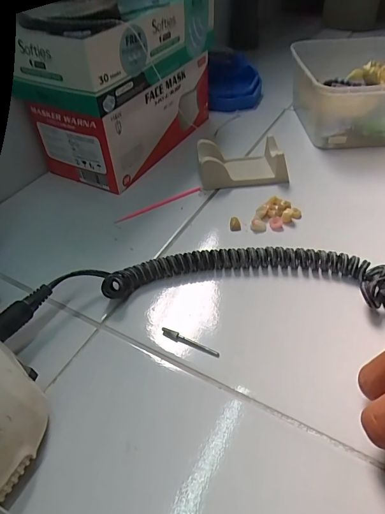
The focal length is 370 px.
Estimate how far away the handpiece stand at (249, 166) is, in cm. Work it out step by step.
Opposite edges: (198, 165), (285, 158)
Physical size ≈ 9.0 cm
Apparent size = √((285 − 198)² + (165 − 158)²) = 87 px
Distance from the camera = focal length × physical size / apparent size = 370 × 9.0 / 87 = 38.3 cm
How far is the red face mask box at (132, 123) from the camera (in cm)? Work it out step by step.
Opposite edges: (44, 157), (208, 110)
Physical size ≈ 19.5 cm
Apparent size = √((208 − 44)² + (157 − 110)²) = 171 px
Distance from the camera = focal length × physical size / apparent size = 370 × 19.5 / 171 = 42.2 cm
